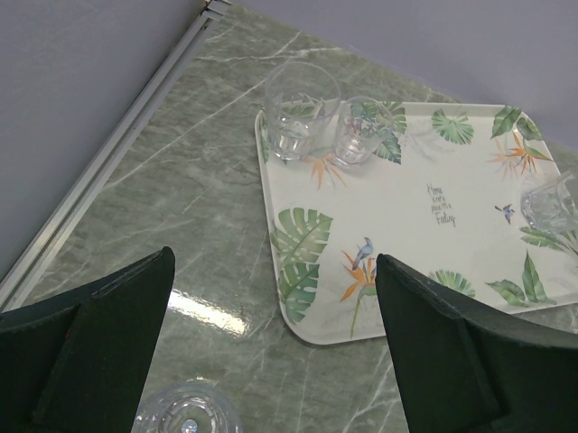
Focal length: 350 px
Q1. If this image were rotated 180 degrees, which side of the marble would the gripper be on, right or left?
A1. Left

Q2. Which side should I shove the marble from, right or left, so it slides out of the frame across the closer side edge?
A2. Right

